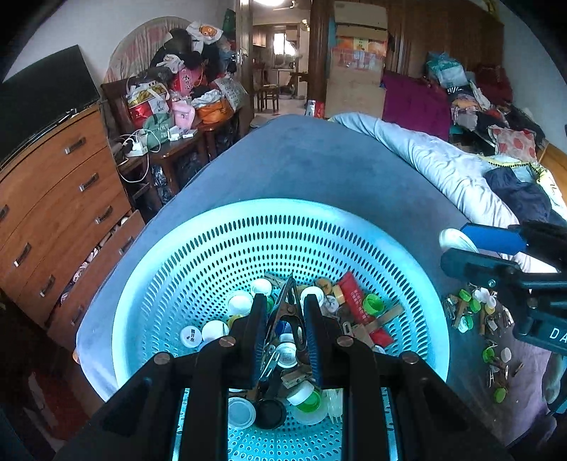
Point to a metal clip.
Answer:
[289, 301]

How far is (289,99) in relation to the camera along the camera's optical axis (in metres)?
3.989

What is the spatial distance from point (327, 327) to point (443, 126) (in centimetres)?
179.8

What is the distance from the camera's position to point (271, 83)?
340.6 centimetres

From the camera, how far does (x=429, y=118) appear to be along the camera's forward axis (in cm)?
110.6

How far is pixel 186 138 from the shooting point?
113.4 cm

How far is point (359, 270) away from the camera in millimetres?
302

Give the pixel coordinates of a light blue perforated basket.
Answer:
(284,227)

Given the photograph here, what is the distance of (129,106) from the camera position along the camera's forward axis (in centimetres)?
83.9

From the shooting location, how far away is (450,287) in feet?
1.124

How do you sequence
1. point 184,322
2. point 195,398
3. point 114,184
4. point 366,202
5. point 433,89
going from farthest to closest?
point 433,89 > point 114,184 > point 366,202 > point 184,322 > point 195,398

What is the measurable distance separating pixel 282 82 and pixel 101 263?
5.025 metres

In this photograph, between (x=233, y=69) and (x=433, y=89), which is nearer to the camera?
(x=433, y=89)

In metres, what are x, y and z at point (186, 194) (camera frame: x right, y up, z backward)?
(-0.254, 0.128, -0.516)

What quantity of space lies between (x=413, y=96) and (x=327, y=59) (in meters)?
0.703

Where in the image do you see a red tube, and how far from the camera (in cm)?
(358, 305), 27.5 cm

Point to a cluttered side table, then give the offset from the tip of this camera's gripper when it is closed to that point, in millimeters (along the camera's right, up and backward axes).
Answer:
(170, 146), offset (-663, 603, -926)

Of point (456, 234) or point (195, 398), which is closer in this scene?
point (195, 398)

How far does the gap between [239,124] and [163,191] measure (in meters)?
1.147

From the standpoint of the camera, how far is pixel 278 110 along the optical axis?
338.4cm

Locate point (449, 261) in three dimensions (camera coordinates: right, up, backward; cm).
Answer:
(10.2, -1.1, -10.4)
